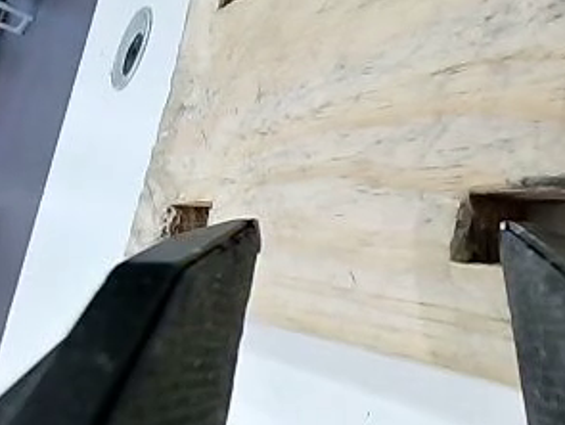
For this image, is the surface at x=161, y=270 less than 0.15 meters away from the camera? yes
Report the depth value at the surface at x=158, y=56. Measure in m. 0.358 meters
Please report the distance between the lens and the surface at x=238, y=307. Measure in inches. 3.8 inches
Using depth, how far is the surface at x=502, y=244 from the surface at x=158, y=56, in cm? 30.2 centimeters
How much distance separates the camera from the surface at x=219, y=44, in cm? 21.7 centimeters
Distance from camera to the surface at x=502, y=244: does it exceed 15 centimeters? no
